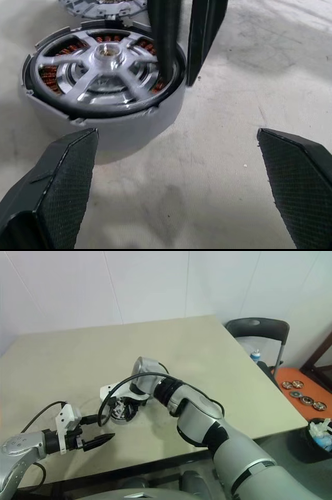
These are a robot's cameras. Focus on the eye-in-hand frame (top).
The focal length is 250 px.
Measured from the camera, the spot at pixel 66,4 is 8 inches away.
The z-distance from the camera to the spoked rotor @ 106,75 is 6 inches.
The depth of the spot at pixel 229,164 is 6 inches.
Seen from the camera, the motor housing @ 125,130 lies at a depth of 5 inches.
